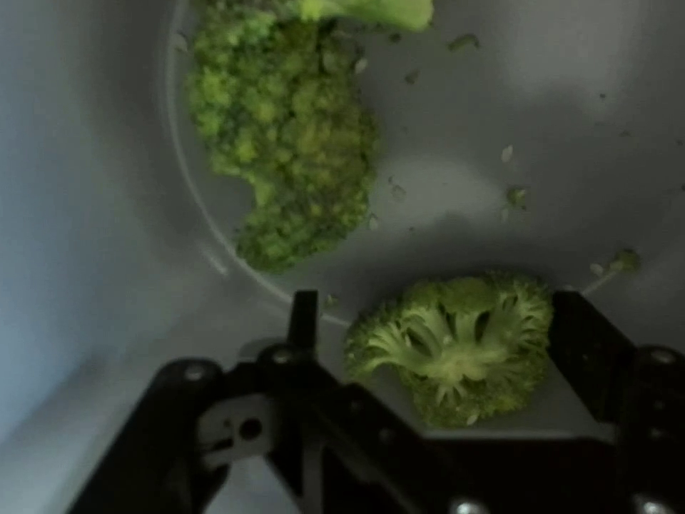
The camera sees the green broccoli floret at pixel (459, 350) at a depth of 16.5 cm.
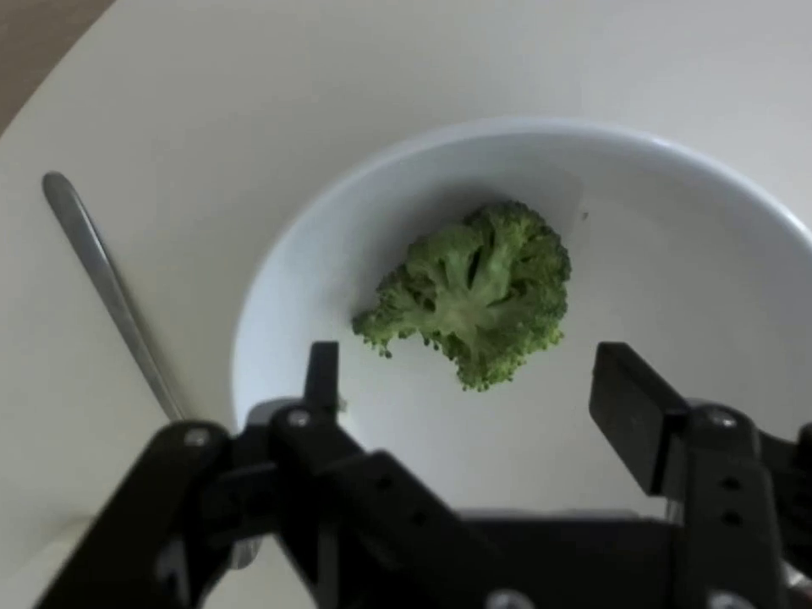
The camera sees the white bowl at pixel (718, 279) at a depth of 18.2 cm.
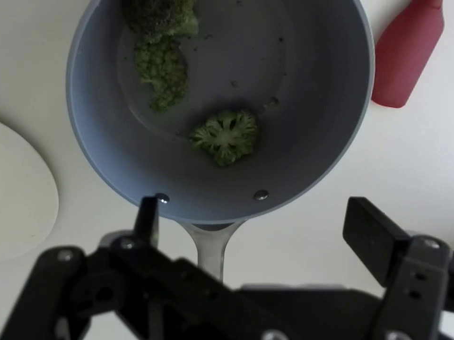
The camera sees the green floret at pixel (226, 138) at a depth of 32.9 cm.
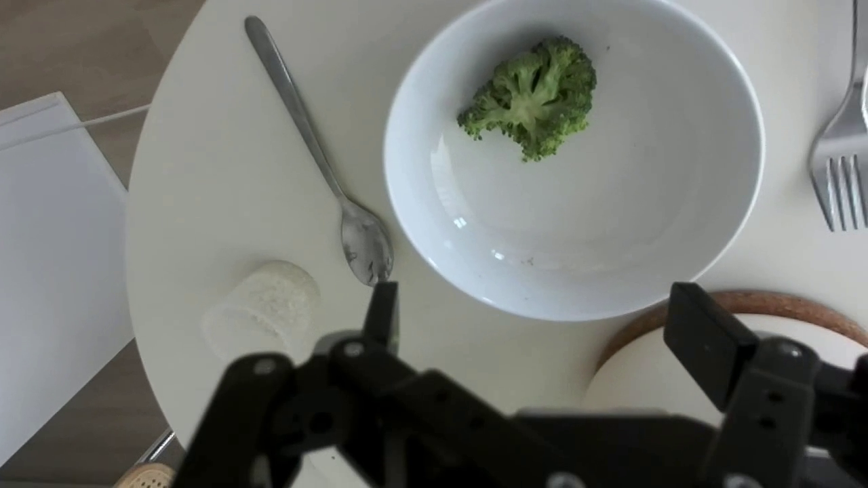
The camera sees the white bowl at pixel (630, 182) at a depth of 28.8 cm.
